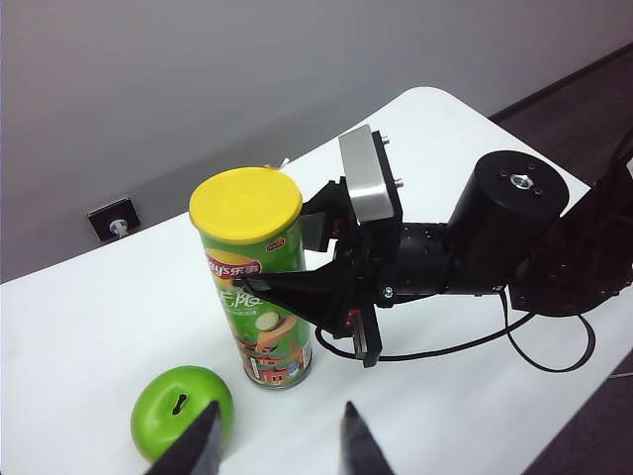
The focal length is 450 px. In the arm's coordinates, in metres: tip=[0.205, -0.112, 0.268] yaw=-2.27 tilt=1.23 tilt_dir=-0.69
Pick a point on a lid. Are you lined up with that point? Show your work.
Lid: pixel (242, 205)
Where the gripper would land if it went straight down: below the picture
Error right in the picture ~ -0.048 m
Error up in the picture ~ 0.170 m
Picture right, in the arm's axes = (cos(yaw), sin(yaw)) = (cos(-2.27), sin(-2.27)) = (-0.644, -0.765)
Picture up, in the arm's axes = (-sin(yaw), cos(yaw)) = (0.765, -0.644)
Move = error right * picture right + error up * picture up = -0.048 * (-0.644, -0.765) + 0.170 * (0.765, -0.644) = (0.161, -0.073) m
Target = tip + move = (0.205, -0.112) + (0.161, -0.073) = (0.366, -0.185) m
Length of the move = sqrt(0.161**2 + (-0.073)**2) = 0.177 m
Lined up (within 0.02 m)? 0.177 >= 0.02, so no
